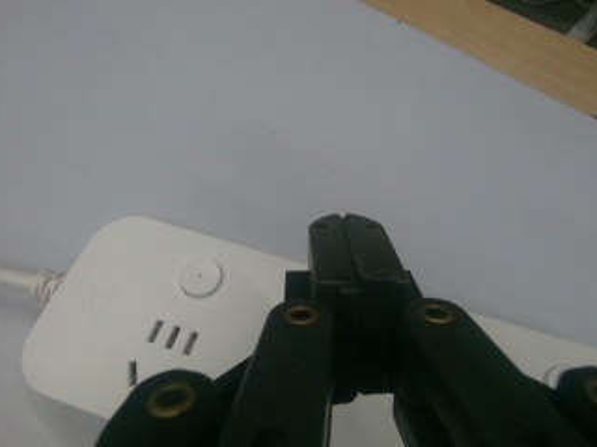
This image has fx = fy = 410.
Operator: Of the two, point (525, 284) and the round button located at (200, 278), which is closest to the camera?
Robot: the round button located at (200, 278)
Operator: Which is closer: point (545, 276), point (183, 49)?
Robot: point (545, 276)
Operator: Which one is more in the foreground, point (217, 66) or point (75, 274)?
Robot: point (75, 274)
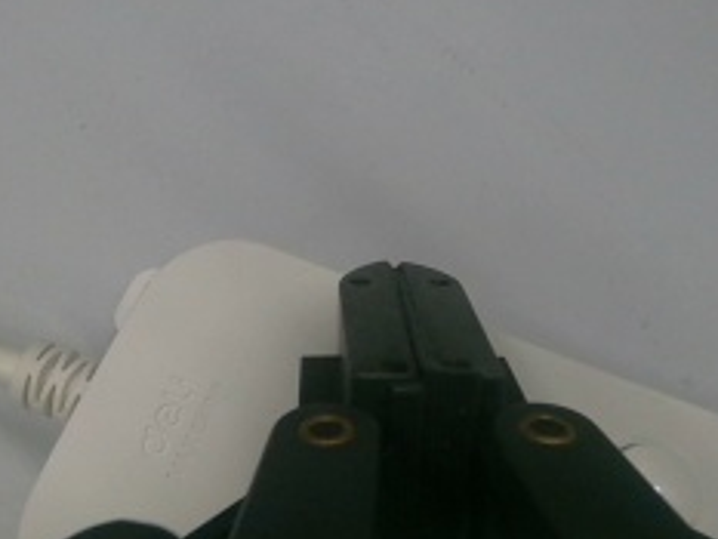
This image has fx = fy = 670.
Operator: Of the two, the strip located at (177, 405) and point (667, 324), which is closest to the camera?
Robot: the strip located at (177, 405)
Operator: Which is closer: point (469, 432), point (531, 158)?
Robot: point (469, 432)
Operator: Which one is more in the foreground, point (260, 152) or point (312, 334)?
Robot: point (312, 334)
